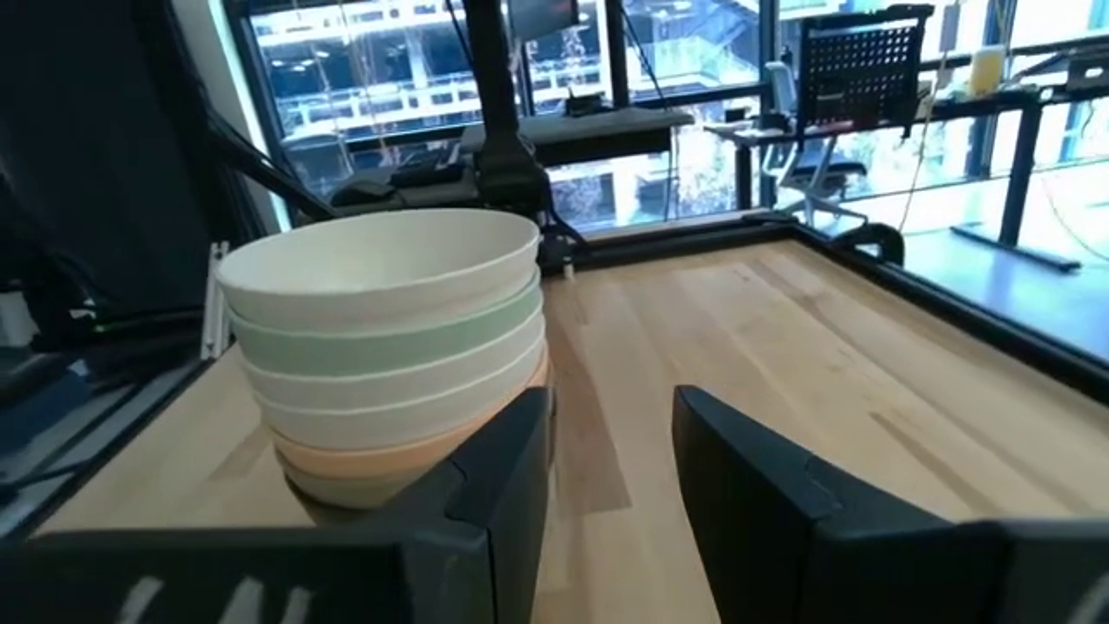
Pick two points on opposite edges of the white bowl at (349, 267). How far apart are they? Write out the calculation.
Real span: about 12.3 cm
Edge pixels: (222, 290), (534, 255)
Span in pixels = sqrt((534 - 222)^2 + (290 - 255)^2) = 314 px
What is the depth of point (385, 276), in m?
0.329
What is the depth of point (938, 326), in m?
0.502
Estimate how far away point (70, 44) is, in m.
2.253
